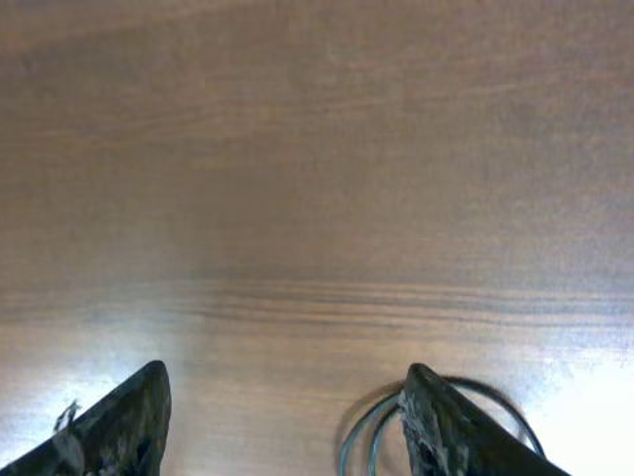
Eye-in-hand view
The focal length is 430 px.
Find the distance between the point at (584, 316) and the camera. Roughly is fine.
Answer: About 0.33 m
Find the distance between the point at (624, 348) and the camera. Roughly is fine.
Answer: About 0.33 m
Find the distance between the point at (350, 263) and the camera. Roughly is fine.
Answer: About 0.36 m
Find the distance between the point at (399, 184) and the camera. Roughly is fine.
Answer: About 0.35 m
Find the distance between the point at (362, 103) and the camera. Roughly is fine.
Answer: About 0.34 m
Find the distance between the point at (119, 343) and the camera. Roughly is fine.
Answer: About 0.41 m
